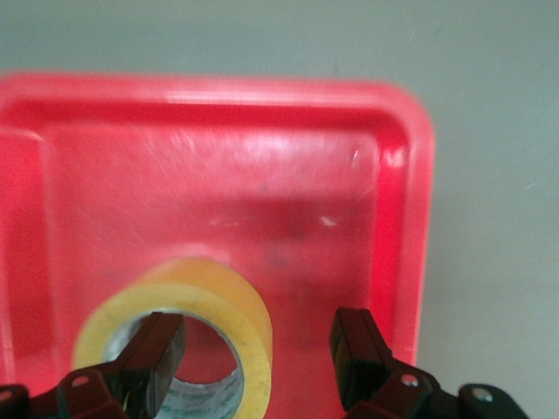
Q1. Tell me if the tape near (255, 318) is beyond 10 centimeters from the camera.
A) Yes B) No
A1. A) Yes

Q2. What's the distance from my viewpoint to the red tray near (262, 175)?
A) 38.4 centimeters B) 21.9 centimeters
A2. B) 21.9 centimeters

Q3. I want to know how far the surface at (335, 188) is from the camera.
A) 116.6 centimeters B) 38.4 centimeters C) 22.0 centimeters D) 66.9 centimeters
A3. C) 22.0 centimeters

